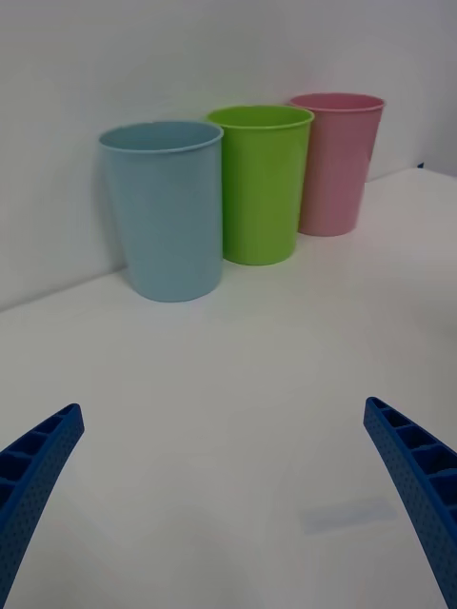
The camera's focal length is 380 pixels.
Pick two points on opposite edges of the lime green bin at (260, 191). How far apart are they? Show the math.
True span ~ 26.7 cm
Edges: (260, 106), (260, 265)
Span in the image = 265 - 106 = 159 px
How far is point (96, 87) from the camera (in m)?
0.49
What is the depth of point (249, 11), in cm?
55.9
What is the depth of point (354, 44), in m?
0.70
